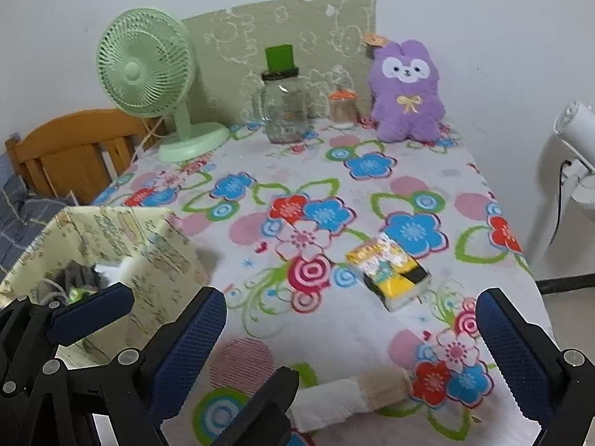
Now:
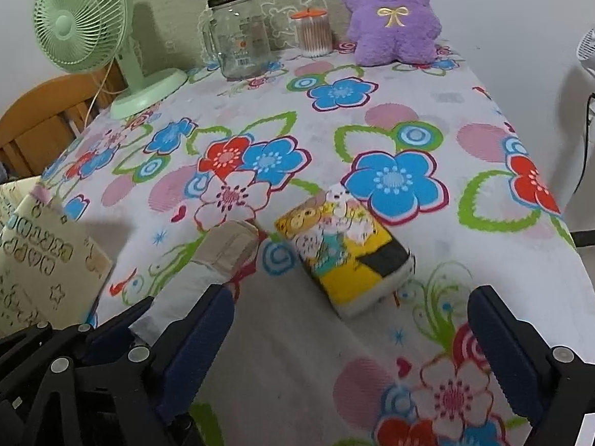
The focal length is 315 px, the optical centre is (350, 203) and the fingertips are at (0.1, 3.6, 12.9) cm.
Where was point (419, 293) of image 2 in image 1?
[432, 296]
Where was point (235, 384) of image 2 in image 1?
[325, 349]
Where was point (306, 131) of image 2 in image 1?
[348, 194]
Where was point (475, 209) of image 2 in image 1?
[465, 250]
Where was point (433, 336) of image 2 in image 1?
[442, 319]
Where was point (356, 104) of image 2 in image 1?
[382, 175]
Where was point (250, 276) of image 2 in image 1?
[327, 288]
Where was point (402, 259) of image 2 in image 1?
[424, 275]
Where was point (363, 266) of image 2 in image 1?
[404, 278]
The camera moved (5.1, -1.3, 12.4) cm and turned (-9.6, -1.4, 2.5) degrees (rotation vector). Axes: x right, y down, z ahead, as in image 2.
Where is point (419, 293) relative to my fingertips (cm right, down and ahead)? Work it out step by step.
Same point in image 1: (432, 296)
Lens distortion: too large to triangulate
Depth: about 16.8 cm
Right of the camera: about 3.9 cm
Down from the camera: about 5.1 cm
Offset = (right, down, depth) - fingertips = (3.9, 5.1, 16.8) - (0.1, 3.6, 12.9) = (3.8, 1.5, 3.9) cm
Would closing now pinch that exact spot? no
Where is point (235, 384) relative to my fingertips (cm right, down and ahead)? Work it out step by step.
Same point in image 1: (325, 349)
Lens distortion: too large to triangulate
Depth: about 13.7 cm
Right of the camera: about -6.0 cm
Down from the camera: about 9.5 cm
Offset = (right, down, depth) - fingertips = (-6.0, 9.5, 13.7) - (0.1, 3.6, 12.9) = (-6.1, 5.9, 0.8) cm
Would closing now pinch that exact spot? no
